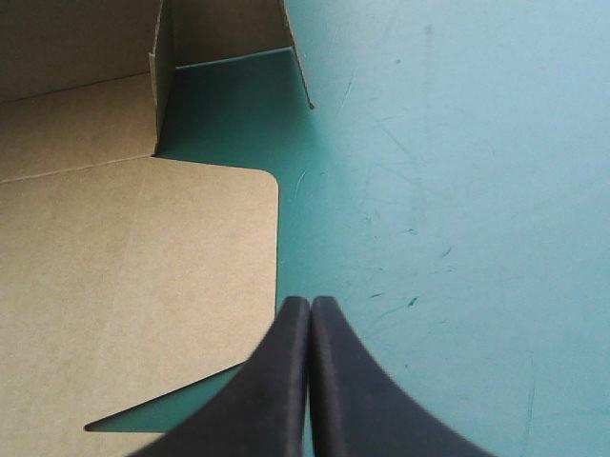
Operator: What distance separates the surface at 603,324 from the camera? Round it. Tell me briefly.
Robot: 22 cm from the camera.
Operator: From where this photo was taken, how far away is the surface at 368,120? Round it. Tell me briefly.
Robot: 32 cm from the camera.
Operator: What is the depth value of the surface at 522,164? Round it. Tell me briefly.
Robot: I'd say 27 cm.
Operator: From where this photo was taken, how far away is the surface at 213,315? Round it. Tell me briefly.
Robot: It's roughly 26 cm from the lens.
